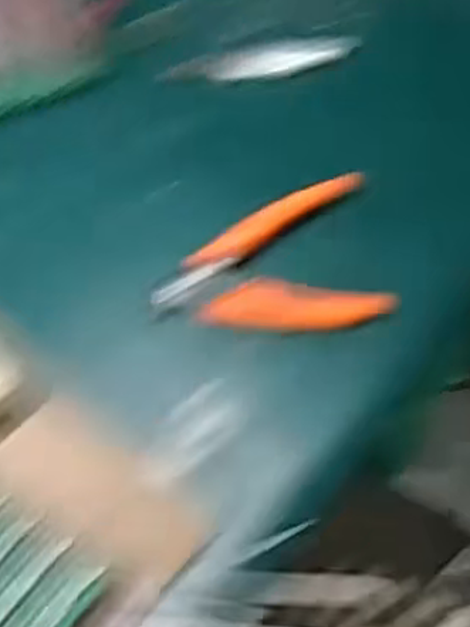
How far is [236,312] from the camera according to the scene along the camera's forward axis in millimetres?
490

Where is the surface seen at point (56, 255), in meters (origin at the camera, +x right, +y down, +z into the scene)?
(-0.115, -0.039, 0.603)

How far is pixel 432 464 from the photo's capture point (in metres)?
1.07

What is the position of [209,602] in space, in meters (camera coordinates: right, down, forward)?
(-0.010, 0.128, 0.434)

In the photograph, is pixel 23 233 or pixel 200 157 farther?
pixel 200 157

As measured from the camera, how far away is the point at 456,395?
1.08 metres

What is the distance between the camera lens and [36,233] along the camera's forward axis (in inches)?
23.51

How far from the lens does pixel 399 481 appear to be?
1070 millimetres

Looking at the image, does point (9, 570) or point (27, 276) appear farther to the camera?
point (27, 276)

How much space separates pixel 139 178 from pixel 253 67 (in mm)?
110

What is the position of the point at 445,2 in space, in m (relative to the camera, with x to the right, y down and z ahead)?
(0.160, -0.236, 0.663)

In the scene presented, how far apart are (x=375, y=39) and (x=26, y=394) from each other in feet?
1.23

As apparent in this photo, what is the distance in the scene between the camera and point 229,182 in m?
0.67

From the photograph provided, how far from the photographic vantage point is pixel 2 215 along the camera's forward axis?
590 mm

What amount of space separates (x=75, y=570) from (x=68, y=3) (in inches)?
15.42

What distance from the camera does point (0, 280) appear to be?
58.5 cm

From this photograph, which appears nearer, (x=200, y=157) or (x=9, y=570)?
(x=9, y=570)

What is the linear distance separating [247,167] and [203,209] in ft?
0.16

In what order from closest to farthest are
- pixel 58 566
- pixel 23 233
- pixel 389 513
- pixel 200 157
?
pixel 58 566 < pixel 23 233 < pixel 200 157 < pixel 389 513

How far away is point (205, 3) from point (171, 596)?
411 millimetres

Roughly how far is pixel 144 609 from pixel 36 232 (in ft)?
0.86

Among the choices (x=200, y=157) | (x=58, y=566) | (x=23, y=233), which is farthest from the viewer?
(x=200, y=157)

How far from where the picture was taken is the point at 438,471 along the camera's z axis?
1076mm
